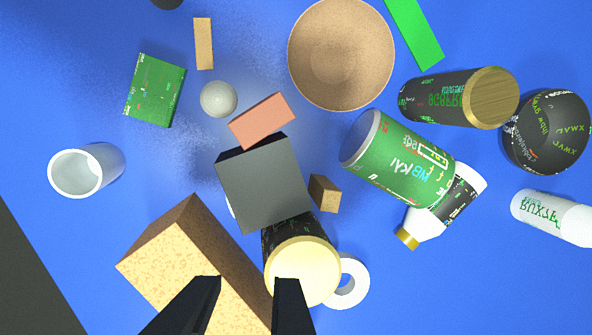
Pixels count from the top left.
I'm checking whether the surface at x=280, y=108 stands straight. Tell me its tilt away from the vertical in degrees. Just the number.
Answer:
90
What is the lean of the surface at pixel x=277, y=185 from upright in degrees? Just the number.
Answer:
90
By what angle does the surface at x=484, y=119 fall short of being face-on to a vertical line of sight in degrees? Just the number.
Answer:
1
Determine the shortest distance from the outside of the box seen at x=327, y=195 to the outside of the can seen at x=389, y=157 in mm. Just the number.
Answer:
20
